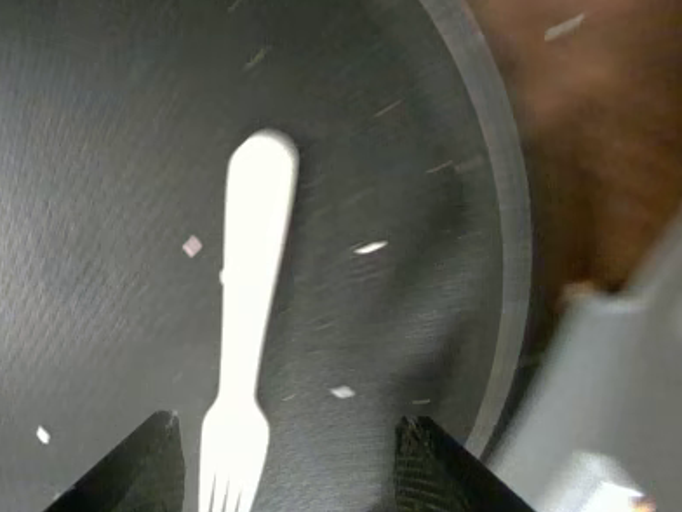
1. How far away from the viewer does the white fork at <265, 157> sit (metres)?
About 0.224 metres from the camera.
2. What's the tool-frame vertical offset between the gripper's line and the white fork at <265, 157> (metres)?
Approximately 0.006 metres up.
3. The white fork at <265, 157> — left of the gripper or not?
Yes
